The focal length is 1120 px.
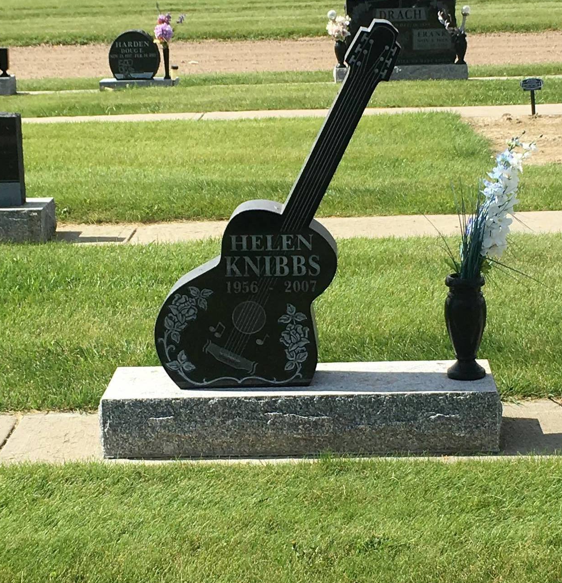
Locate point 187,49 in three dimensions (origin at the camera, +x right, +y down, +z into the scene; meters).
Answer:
(-2.46, -6.39, 29.31)

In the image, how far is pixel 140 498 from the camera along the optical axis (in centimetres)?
489

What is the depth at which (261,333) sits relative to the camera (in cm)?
541

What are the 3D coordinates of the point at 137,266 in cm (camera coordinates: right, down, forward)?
(-113, -20, 877)

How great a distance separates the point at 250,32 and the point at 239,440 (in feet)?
87.9

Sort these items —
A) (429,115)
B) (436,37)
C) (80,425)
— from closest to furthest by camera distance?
(80,425) < (429,115) < (436,37)

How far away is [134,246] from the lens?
31.1ft

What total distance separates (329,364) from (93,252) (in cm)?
398

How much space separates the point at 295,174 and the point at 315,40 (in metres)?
18.7

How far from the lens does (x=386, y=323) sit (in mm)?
7148

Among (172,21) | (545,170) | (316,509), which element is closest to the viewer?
(316,509)

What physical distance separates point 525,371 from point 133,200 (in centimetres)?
586

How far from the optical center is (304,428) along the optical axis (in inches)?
211

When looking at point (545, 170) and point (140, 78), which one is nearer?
point (545, 170)

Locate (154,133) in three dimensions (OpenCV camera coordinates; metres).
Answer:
(-1.74, -2.17, 15.34)

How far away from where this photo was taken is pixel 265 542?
448 centimetres

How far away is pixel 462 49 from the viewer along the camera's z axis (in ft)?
69.0

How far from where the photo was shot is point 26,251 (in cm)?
941

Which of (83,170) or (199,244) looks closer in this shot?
(199,244)

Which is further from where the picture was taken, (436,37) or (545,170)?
(436,37)

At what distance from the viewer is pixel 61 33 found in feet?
106

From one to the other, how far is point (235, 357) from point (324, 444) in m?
0.60

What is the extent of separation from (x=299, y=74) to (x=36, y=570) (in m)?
19.1
